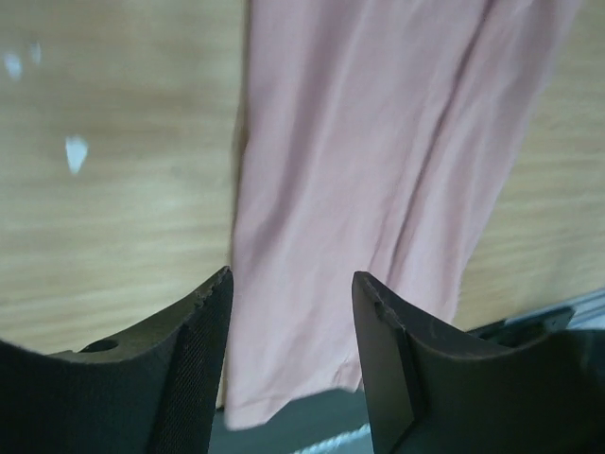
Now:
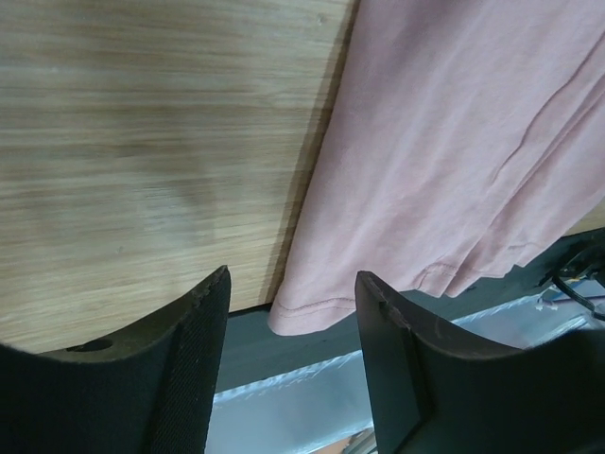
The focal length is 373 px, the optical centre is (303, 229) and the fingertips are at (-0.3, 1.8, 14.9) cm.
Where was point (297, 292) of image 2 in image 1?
[239, 392]
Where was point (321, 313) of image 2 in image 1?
[260, 408]
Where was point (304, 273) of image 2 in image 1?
[241, 379]
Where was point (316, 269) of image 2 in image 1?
[248, 375]
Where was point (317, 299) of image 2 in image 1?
[254, 398]
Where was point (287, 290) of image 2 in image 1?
[232, 393]
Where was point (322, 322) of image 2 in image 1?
[262, 415]
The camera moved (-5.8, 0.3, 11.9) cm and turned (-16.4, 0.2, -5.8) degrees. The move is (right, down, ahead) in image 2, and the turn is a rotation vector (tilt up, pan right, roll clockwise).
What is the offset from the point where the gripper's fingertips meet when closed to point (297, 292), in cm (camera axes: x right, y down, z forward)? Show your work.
In image 1: (239, 392)
Lens distortion: small
Without the rotation = (239, 392) rotated by (16.4, -0.2, 5.8) degrees = (233, 270)
Parallax in x = 233 - 297 = -64 px
Pixels from centre = 233 - 303 = -70 px
Depth = (focal length * move right - pixels from centre * move ahead) / parallax = (373 * (-5.8) - (-70) * 11.9) / (-64) = (-2163.4 - (-833)) / (-64) = -1330.4 / (-64) = 20.8 cm
Right of the camera = (x - centre x) * depth / focal length = (297 - 303) * 20.8 / 373 = -0.3 cm
Down from the camera = (y - centre y) * depth / focal length = (292 - 229) * 20.8 / 373 = 3.5 cm
From the fingertips = (right, down, depth) - fingertips = (-0.3, 3.5, 20.8) - (-0.3, 1.8, 14.9) = (0.0, 1.7, 5.9) cm
Between the fingers? no
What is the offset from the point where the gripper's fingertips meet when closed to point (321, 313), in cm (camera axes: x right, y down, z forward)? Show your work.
In image 1: (260, 408)
Lens distortion: small
Without the rotation = (260, 408) rotated by (16.4, -0.2, 5.8) degrees = (251, 285)
Parallax in x = 251 - 321 = -70 px
Pixels from centre = 251 - 303 = -52 px
Depth = (focal length * move right - pixels from centre * move ahead) / parallax = (373 * (-5.8) - (-52) * 11.9) / (-70) = (-2163.4 - (-618.8)) / (-70) = -1544.6 / (-70) = 22.1 cm
Right of the camera = (x - centre x) * depth / focal length = (321 - 303) * 22.1 / 373 = 1.1 cm
Down from the camera = (y - centre y) * depth / focal length = (313 - 229) * 22.1 / 373 = 5.0 cm
From the fingertips = (right, down, depth) - fingertips = (1.1, 5.0, 22.1) - (-0.3, 1.8, 14.9) = (1.4, 3.2, 7.2) cm
Between the fingers? no
